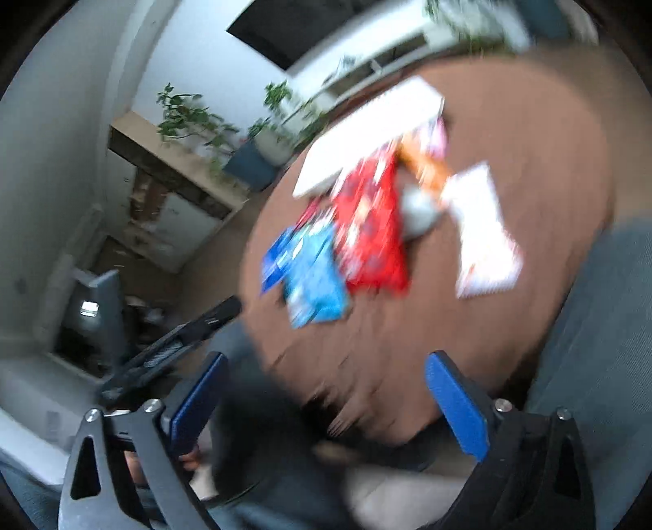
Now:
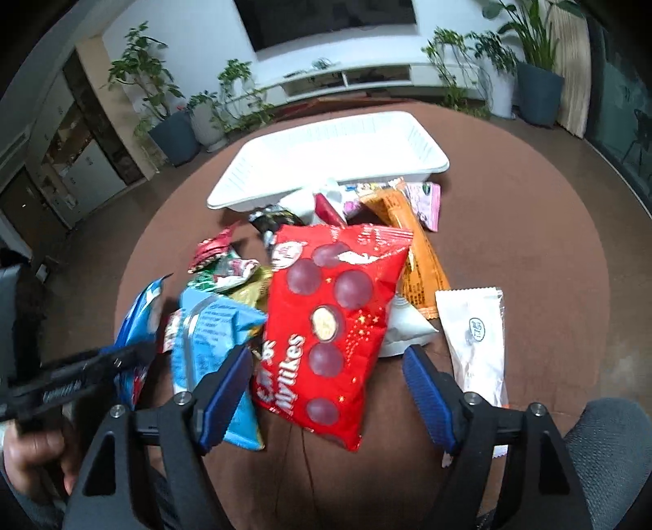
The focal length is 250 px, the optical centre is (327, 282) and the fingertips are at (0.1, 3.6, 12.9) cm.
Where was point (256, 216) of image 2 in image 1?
[327, 186]
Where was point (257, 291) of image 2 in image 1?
[330, 217]
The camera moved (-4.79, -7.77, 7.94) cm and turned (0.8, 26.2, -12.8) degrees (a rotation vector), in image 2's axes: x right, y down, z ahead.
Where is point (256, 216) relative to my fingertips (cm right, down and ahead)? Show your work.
Match in image 1: (327, 186)
Lens distortion: small
Without the rotation = (327, 186) rotated by (-0.8, -26.2, 12.8) degrees = (230, 170)
Disparity in y = 170 - 216 = -46 px
Pixels from centre = 170 - 282 = -112 px
Depth = (focal length * move down - pixels from centre * move ahead) / disparity = (250 * (-7.77) - (-112) * 7.94) / (-46) = (-1942.5 - (-889.28)) / (-46) = -1053.22 / (-46) = 22.9 cm
Right of the camera: about -6.8 cm
Down from the camera: about -6.4 cm
From the fingertips = (right, down, depth) - fingertips = (-6.8, -6.4, 22.9) - (0.1, 3.6, 12.9) = (-6.9, -10.0, 10.0) cm
Between the fingers? no
